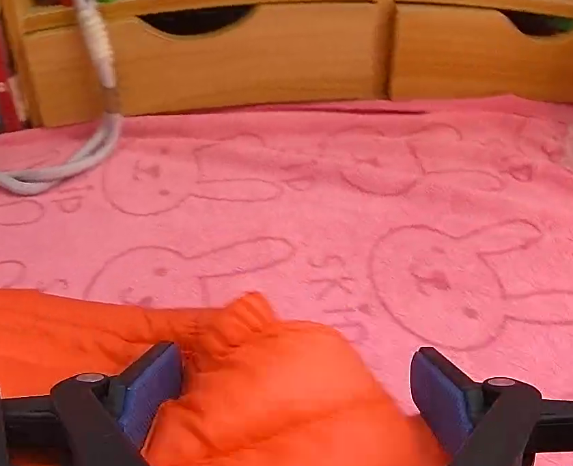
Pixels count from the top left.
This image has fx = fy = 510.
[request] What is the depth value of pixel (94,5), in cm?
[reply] 27.0
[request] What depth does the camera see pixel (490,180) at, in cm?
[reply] 27.5
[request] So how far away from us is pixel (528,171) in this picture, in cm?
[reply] 27.9
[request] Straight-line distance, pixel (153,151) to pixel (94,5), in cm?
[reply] 9.9
